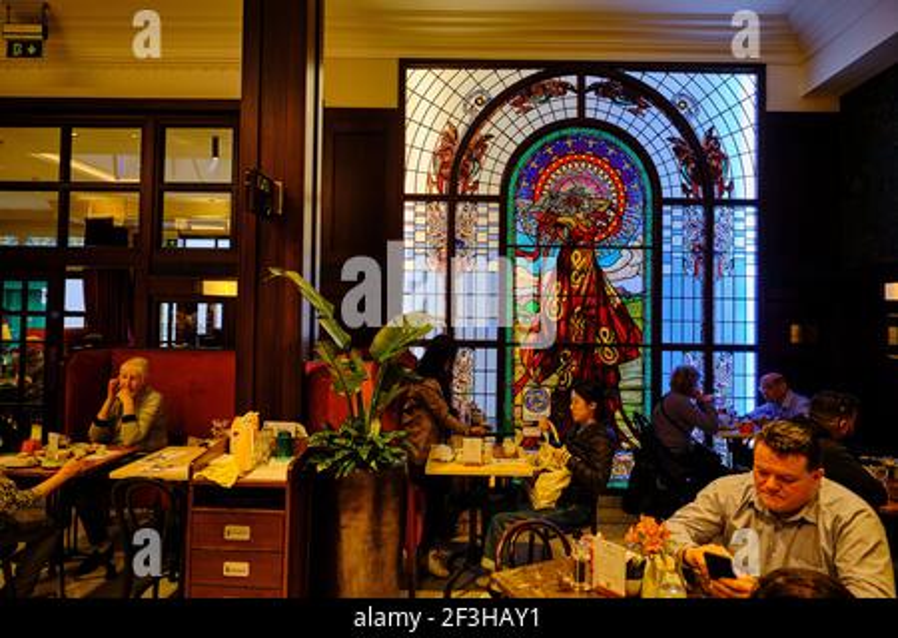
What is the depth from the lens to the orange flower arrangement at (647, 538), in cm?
216.6
